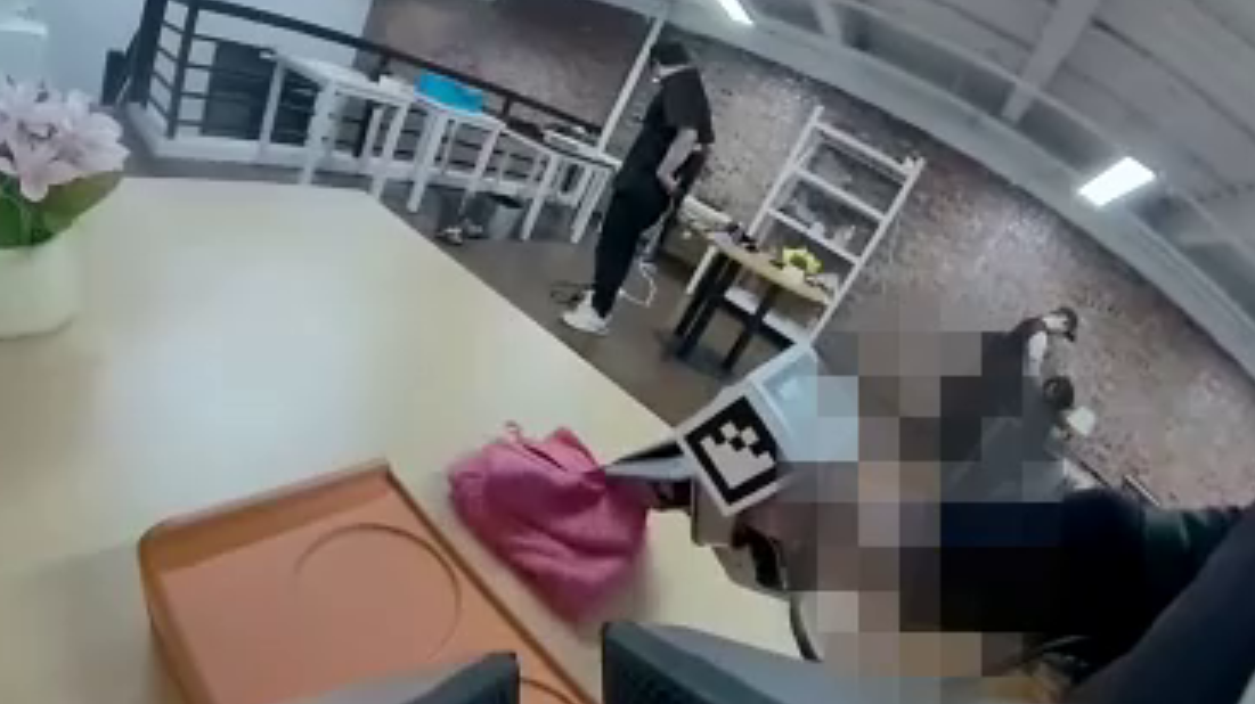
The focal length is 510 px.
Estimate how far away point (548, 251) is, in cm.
400.3
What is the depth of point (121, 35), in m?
3.192
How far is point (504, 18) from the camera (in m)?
5.294
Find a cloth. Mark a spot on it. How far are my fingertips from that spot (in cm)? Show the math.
Where the fingertips would meet: pixel (591, 616), depth: about 11.0 cm
Cloth: pixel (545, 510), depth: about 37.7 cm
Forward = object depth - fingertip depth = 37.7 - 11.0 = 26.7 cm
Right of the fingertips: about -1.6 cm
Down from the fingertips: about 4.5 cm
Total distance = sqrt(forward^2 + right^2 + down^2) = sqrt(26.7^2 + (-1.6)^2 + 4.5^2) = 27.1 cm
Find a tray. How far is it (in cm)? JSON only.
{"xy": [312, 589], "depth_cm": 21.8}
